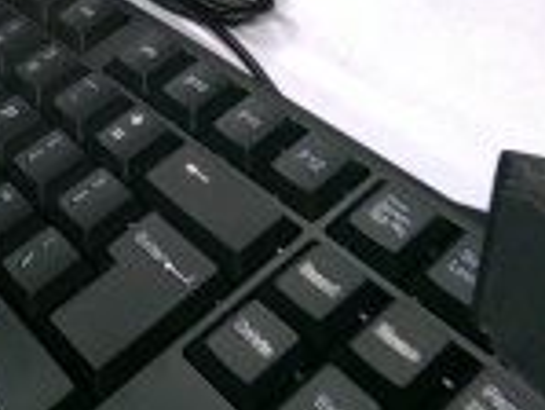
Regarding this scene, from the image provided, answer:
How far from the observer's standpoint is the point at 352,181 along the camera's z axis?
18.6 centimetres

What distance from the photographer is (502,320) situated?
0.10 m

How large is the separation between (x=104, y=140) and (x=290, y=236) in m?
0.05

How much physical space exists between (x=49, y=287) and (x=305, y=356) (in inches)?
2.15

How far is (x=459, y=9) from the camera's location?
0.25m

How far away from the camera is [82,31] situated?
0.718 ft

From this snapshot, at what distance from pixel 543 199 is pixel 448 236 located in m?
0.09

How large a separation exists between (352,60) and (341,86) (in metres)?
0.01

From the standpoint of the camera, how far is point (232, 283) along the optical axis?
0.17m

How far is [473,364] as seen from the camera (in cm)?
16.0

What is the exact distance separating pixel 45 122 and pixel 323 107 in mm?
76

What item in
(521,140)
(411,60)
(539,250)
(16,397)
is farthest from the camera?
(411,60)

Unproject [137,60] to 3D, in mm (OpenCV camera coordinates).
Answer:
(-36, -38, 209)

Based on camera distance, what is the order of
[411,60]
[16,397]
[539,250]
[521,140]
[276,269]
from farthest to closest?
[411,60] > [521,140] > [276,269] > [16,397] > [539,250]

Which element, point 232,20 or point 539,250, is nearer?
point 539,250

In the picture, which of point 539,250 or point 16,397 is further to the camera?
point 16,397

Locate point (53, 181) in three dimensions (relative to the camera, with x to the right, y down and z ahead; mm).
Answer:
(-52, -5, 186)

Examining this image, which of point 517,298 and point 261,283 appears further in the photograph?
point 261,283

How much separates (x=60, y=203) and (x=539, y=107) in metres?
0.12

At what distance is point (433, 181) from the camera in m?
0.20

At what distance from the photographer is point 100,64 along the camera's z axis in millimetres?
215

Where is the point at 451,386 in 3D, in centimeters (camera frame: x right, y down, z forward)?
(3.1, 3.2, 15.8)

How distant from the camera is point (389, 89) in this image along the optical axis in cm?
22.9
